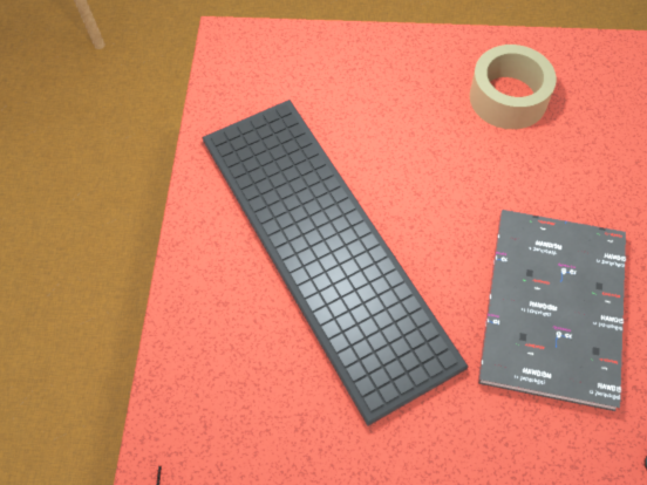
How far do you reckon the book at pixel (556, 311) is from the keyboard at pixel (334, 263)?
263 millimetres
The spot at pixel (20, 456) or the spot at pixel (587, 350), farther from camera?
The spot at pixel (20, 456)
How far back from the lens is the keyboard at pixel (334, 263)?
837 millimetres
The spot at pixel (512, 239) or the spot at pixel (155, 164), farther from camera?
The spot at pixel (155, 164)
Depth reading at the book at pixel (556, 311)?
800 millimetres
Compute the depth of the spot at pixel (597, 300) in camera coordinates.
804 millimetres
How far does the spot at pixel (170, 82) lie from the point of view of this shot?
1866 millimetres
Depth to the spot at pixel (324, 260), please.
839 millimetres
